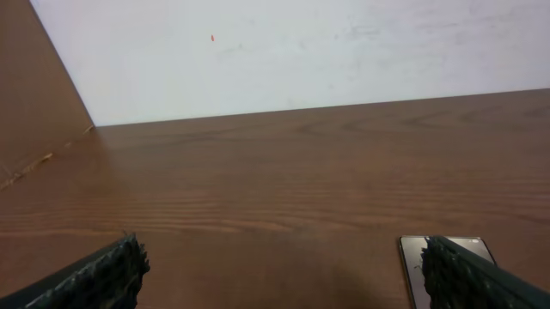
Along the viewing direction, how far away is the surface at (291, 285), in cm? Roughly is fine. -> ~26 cm
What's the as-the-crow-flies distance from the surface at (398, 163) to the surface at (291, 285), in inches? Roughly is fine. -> ~9 in
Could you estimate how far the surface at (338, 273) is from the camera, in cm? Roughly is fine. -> ~26 cm
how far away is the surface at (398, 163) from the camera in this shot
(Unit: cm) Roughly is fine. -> ~40 cm
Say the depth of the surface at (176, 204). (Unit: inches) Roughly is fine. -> ~15 in
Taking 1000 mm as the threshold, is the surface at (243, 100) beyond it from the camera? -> no
